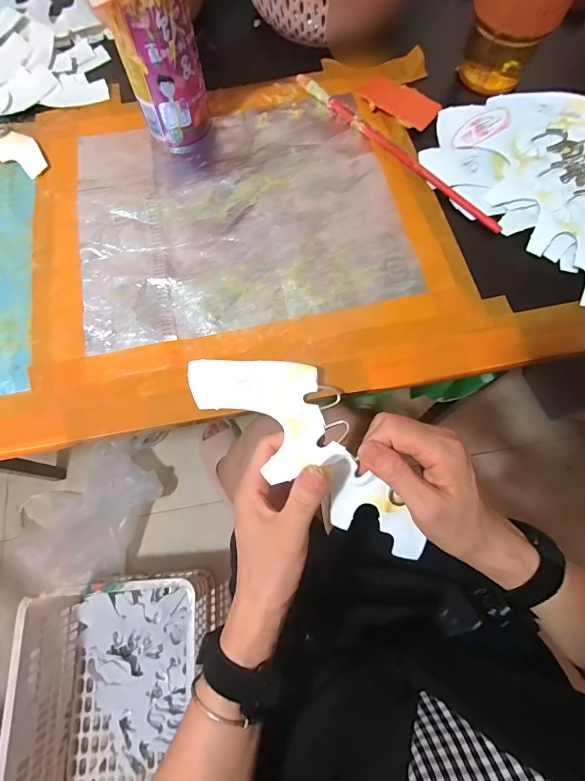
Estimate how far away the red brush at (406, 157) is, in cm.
37.6
